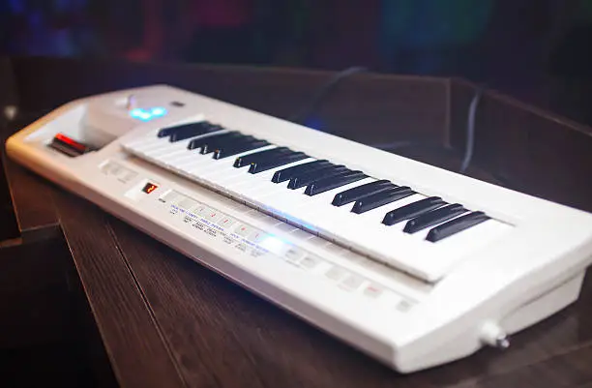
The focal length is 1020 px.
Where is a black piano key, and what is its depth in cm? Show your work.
Pixel: (381, 198)
Edges: (351, 209), (413, 191)
Size in the image = sqrt((413 - 351)**2 + (209 - 191)**2) = 65 px
Physical size ~ 6.9 cm
Depth = focal length * physical size / size in the image = 1020 * 6.9 / 65 = 108.3 cm
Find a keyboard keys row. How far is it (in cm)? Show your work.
Pixel: (310, 180)
Edges: (151, 145), (488, 218)
Size in the image = sqrt((488 - 151)**2 + (218 - 145)**2) = 345 px
Physical size ~ 38.7 cm
Depth = focal length * physical size / size in the image = 1020 * 38.7 / 345 = 114.4 cm
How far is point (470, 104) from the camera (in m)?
1.51
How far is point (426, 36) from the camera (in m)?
1.56
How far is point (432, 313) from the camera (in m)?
0.93
